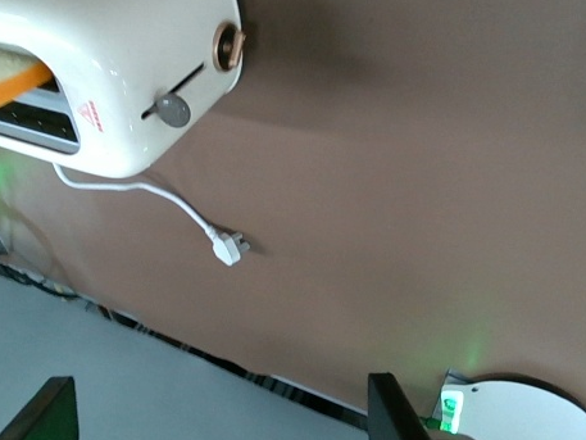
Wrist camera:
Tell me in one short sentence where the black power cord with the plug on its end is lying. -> The cord with the plug is white, not black, and it lies on the brown surface beside the appliance.
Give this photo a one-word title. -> Unplugged
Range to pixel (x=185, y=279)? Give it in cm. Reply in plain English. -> The photo places pixel (x=185, y=279) at a depth of 74.5 cm.
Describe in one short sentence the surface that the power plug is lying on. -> It is lying on a smooth, plain brownish surface.
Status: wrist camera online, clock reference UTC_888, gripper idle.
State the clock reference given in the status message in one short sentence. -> The clock reference is UTC_888.
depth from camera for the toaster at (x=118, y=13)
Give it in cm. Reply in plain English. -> The depth of the toaster at (x=118, y=13) is 29.8 cm.
